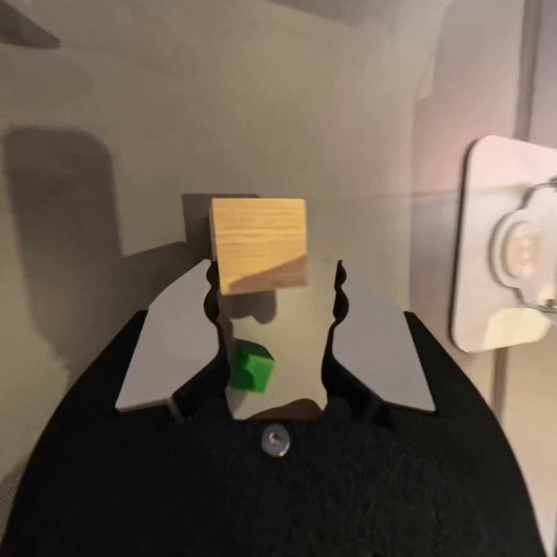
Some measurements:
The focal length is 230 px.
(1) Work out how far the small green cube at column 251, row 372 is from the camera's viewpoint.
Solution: about 16.2 centimeters
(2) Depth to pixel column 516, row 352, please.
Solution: about 29.2 centimeters
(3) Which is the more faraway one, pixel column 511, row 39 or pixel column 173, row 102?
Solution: pixel column 511, row 39
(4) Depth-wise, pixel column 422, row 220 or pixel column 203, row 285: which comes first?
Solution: pixel column 203, row 285
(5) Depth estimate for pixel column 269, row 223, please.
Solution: about 12.3 centimeters
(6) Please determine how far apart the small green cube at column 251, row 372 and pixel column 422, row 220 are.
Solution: about 20.8 centimeters
